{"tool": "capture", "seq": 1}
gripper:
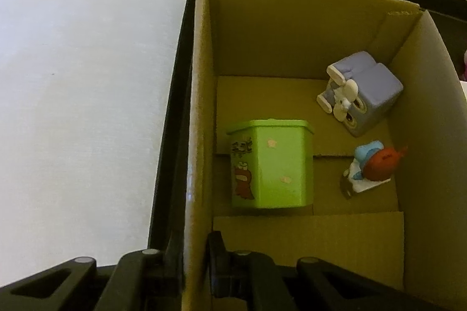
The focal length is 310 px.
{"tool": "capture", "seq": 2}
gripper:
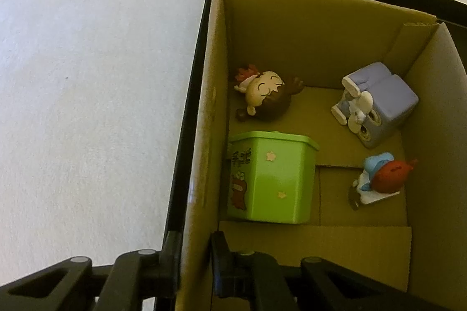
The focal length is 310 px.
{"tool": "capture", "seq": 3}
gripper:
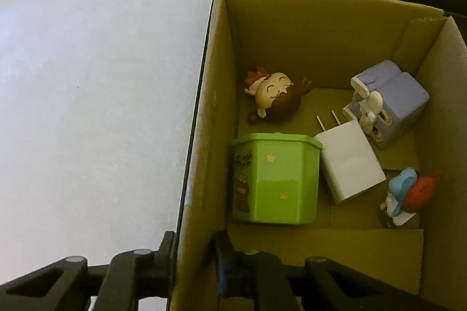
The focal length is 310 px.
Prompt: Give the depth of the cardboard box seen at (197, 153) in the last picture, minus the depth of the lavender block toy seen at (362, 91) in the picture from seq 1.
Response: -5.3 centimeters

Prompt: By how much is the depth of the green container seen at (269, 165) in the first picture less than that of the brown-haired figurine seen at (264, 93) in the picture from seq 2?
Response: 3.6 centimeters

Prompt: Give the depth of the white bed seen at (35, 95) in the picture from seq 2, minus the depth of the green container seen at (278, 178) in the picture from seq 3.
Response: 12.5 centimeters

